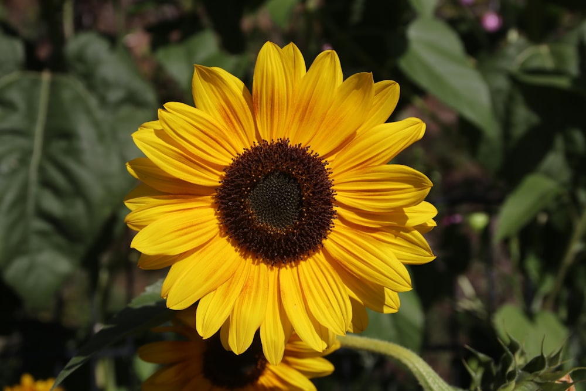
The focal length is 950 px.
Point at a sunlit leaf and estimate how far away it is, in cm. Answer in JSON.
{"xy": [198, 55], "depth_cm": 62.2}
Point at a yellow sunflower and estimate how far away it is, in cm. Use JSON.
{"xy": [280, 201], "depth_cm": 41.4}
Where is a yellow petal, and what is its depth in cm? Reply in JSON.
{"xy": [389, 217], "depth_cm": 38.3}
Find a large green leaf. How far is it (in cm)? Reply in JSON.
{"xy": [447, 71], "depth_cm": 57.7}
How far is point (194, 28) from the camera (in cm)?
64.5
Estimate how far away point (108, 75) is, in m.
0.618
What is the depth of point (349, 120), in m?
0.379
